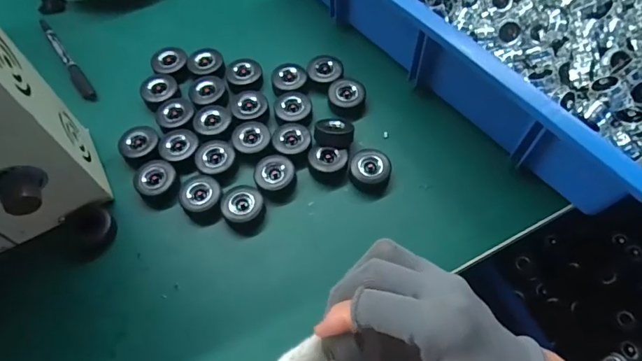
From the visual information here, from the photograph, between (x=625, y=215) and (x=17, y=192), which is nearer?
(x=17, y=192)

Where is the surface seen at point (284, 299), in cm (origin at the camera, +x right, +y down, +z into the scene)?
(-3.0, 9.8, 35.9)

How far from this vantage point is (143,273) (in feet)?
1.207

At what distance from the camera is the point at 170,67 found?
456mm

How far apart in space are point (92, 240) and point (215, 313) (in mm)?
121

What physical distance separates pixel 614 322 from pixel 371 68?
46.7cm

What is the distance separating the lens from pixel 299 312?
35.3 centimetres

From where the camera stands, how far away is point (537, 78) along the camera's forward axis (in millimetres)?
353

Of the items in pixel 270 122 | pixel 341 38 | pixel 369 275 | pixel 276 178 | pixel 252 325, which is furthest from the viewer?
pixel 341 38

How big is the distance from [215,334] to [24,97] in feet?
0.725

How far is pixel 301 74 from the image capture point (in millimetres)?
447

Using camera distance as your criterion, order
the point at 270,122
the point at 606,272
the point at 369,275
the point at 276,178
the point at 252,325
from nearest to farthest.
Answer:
1. the point at 369,275
2. the point at 252,325
3. the point at 276,178
4. the point at 270,122
5. the point at 606,272

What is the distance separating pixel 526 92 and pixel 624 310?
42.8 centimetres

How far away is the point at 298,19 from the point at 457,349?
417 mm

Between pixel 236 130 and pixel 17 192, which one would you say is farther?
pixel 236 130

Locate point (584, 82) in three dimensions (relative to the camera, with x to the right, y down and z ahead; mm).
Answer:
(212, -78, 351)

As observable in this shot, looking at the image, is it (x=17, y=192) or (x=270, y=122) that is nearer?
(x=17, y=192)

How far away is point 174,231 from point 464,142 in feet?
0.921

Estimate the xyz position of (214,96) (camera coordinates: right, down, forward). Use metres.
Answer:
(-0.107, -0.084, 0.437)

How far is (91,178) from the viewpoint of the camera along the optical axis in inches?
14.27

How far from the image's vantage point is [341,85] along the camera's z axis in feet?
1.421

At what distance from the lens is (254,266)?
1.231 ft

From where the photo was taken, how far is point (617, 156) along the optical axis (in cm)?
30.7
